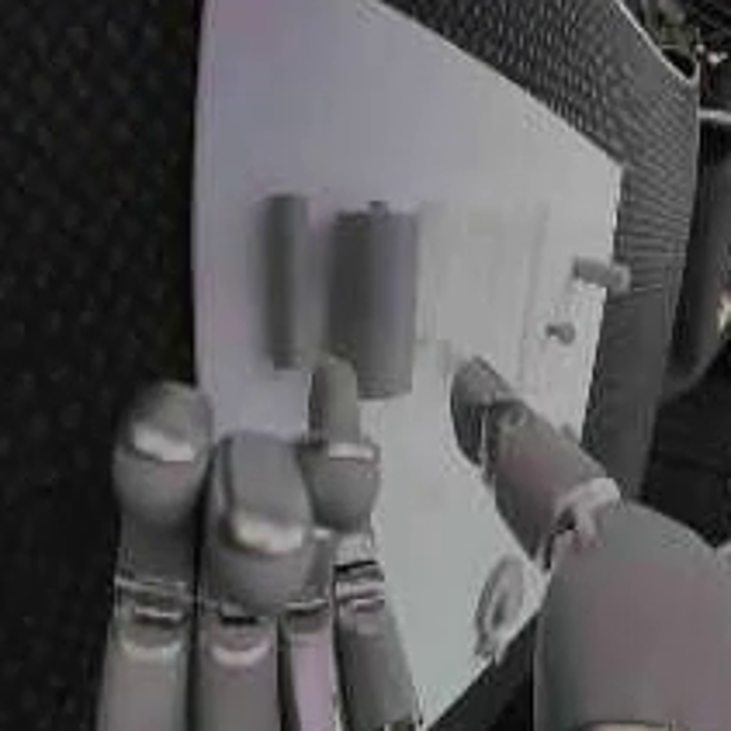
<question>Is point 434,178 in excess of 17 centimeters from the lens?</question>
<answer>yes</answer>
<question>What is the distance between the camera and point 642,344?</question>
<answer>53.5 centimeters.</answer>
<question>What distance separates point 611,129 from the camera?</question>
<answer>The depth is 35.5 centimeters.</answer>
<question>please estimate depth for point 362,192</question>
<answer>19.4 centimeters, roughly.</answer>
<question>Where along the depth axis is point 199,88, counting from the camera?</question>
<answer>Approximately 14.2 centimeters.</answer>
